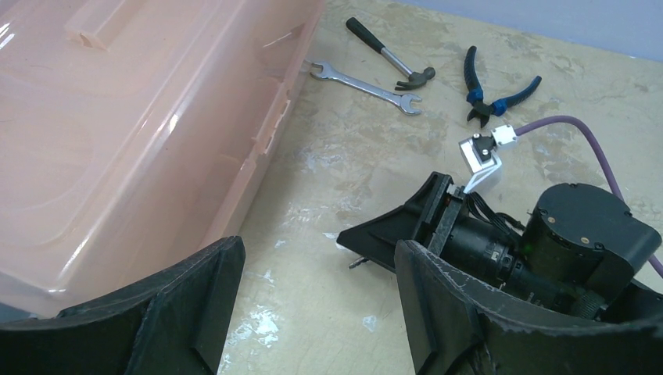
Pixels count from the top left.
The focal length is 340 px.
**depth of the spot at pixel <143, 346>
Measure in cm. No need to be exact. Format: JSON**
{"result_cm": 7}

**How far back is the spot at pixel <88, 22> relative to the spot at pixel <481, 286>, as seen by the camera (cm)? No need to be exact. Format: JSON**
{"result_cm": 14}

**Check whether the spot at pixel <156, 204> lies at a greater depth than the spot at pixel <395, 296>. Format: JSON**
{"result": false}

